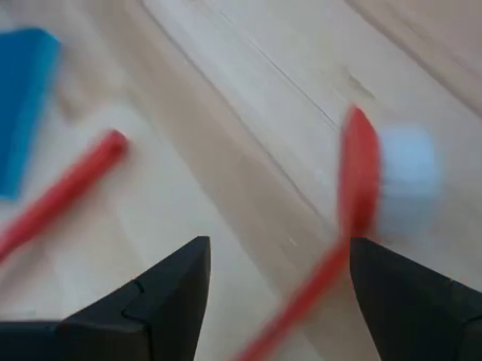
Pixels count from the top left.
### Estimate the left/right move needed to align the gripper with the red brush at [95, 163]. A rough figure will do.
For the fingers to line up with the red brush at [95, 163], the hand should shift 9 cm left.

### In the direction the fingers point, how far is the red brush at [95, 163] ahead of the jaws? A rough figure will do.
The approach depth from the fingertips to the red brush at [95, 163] is about 7 cm.

